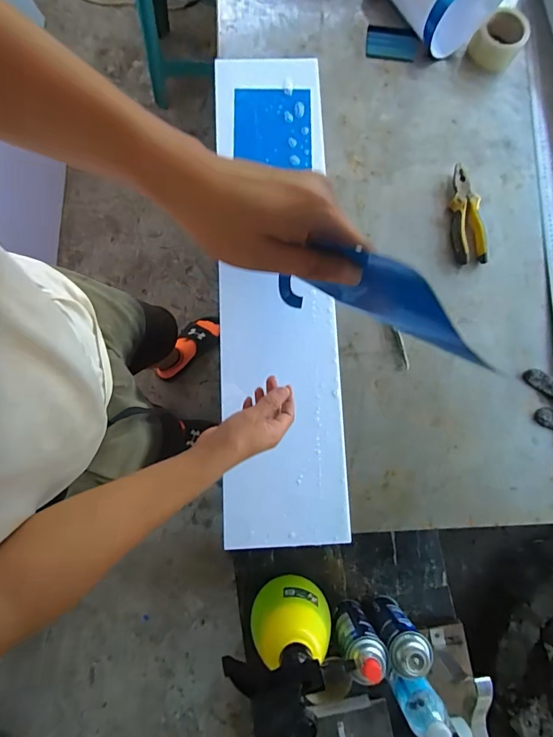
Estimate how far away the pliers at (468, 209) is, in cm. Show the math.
Edge pixels: (456, 163), (468, 263)
True size across the line of sight ≈ 18.4 cm
Size in pixels = √((468 - 456)² + (263 - 163)²) = 101 px
Focal length ≈ 410 px
Distance from the camera = focal length · true size / size in pixels = 410 · 18.4 / 101 = 74.7 cm
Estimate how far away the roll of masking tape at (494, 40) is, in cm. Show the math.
Edge pixels: (521, 12), (478, 67)
True size across the line of sight ≈ 13.6 cm
Size in pixels = √((521 - 478)² + (67 - 12)²) = 70 px
Distance from the camera = focal length · true size / size in pixels = 410 · 13.6 / 70 = 79.7 cm
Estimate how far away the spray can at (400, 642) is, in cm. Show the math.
Edge pixels: (385, 596), (418, 677)
True size across the line of sight ≈ 15.2 cm
Size in pixels = √((418 - 385)² + (677 - 596)²) = 87 px
Distance from the camera = focal length · true size / size in pixels = 410 · 15.2 / 87 = 71.6 cm
